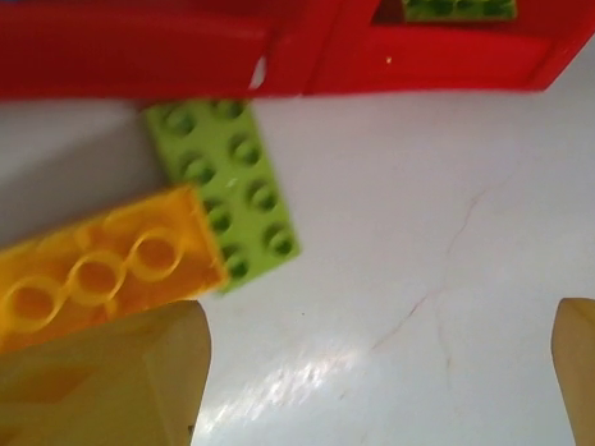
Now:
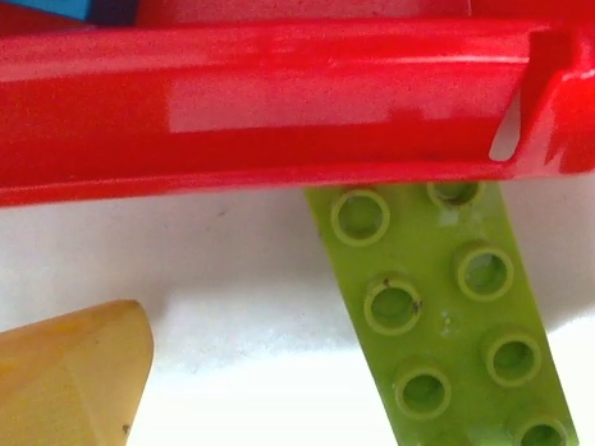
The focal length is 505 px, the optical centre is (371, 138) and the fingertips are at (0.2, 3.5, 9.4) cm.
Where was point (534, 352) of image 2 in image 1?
[276, 196]
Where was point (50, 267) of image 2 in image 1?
out of view
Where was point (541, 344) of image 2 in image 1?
[279, 193]
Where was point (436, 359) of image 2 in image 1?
[225, 202]
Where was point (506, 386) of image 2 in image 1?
[262, 216]
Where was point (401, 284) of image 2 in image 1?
[204, 158]
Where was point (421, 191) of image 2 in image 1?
[212, 109]
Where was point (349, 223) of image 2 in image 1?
[173, 126]
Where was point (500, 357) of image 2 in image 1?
[259, 200]
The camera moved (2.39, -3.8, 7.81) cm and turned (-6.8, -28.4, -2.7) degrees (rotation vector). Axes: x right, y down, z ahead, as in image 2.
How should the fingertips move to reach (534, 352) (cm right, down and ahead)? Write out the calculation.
Match in image 1: (276, 196)
Lens distortion: small
With the camera's turn undone = (276, 196) rotated by (6.8, 28.4, 2.7) degrees = (531, 137)
Disparity in y = 137 - 352 = -215 px
Pixels from centre = 137 - 138 = -1 px
Depth = (focal length * move down - pixels from centre * move ahead) / disparity = (505 * (-3.8) - (-1) * 7.81) / (-215) = (-1919 - (-7.81)) / (-215) = -1911.19 / (-215) = 8.9 cm
Right of the camera = (x - centre x) * depth / focal length = (534 - 371) * 8.9 / 505 = 2.9 cm
Down from the camera = (y - centre y) * depth / focal length = (352 - 138) * 8.9 / 505 = 3.8 cm
Offset = (right, down, depth) - fingertips = (2.9, 3.8, 8.9) - (0.2, 3.5, 9.4) = (2.7, 0.3, -0.5) cm
Is that point where the fingertips would close? maybe
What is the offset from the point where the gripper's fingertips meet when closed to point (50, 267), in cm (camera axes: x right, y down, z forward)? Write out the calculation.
Match in image 1: out of view, so can't triangulate
Depth ~ 9.9 cm
Right of the camera = (x - centre x) * depth / focal length = (50 - 371) * 9.9 / 505 = -6.3 cm
Down from the camera = (y - centre y) * depth / focal length = (267 - 138) * 9.9 / 505 = 2.5 cm
Offset = (right, down, depth) - fingertips = (-6.3, 2.5, 9.9) - (0.2, 3.5, 9.4) = (-6.5, -1.0, 0.5) cm
Is that point where the fingertips would close? no
